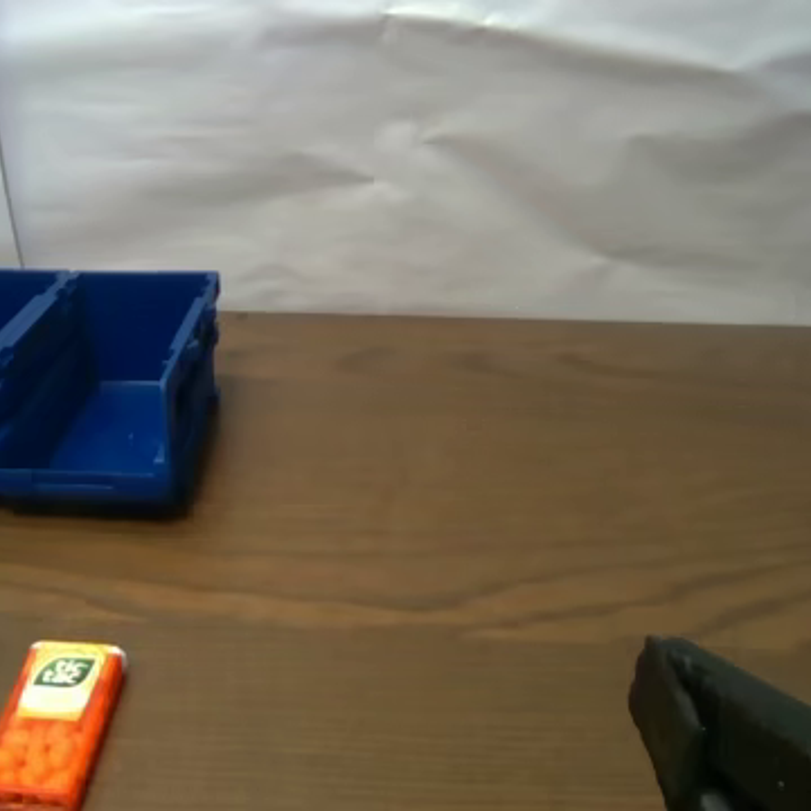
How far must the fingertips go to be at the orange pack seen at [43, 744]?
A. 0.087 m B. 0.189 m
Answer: B.
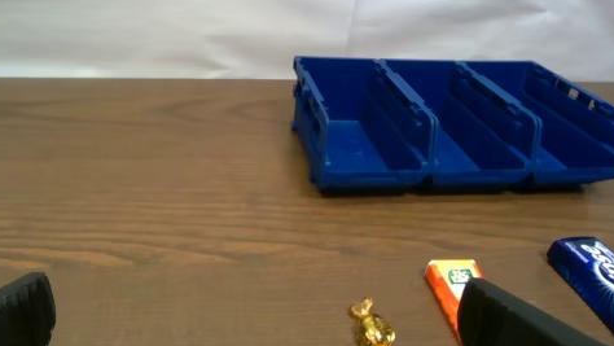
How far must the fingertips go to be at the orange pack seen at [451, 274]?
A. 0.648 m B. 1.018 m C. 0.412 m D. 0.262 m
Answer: D.
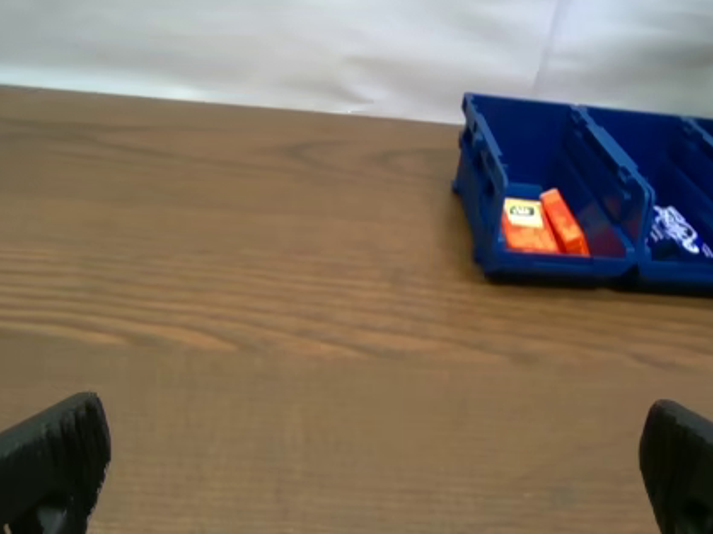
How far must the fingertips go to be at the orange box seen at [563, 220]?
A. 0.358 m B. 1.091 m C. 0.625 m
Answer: A.
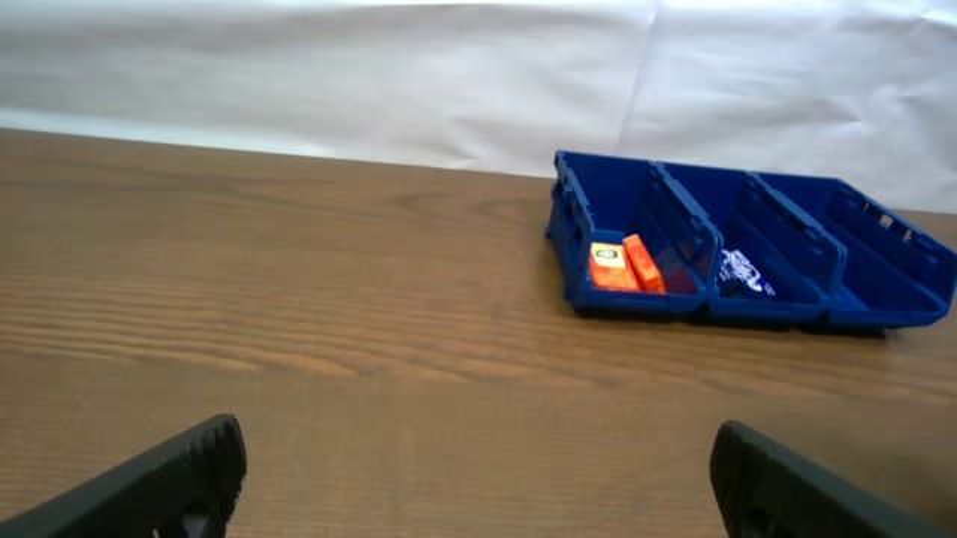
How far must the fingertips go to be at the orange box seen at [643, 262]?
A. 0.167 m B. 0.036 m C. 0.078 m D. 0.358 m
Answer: D.
